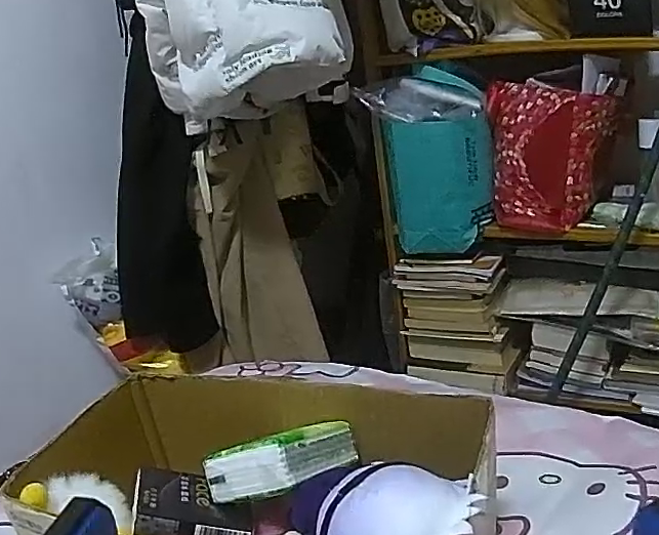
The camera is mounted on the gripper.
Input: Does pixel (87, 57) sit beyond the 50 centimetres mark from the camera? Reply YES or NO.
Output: YES.
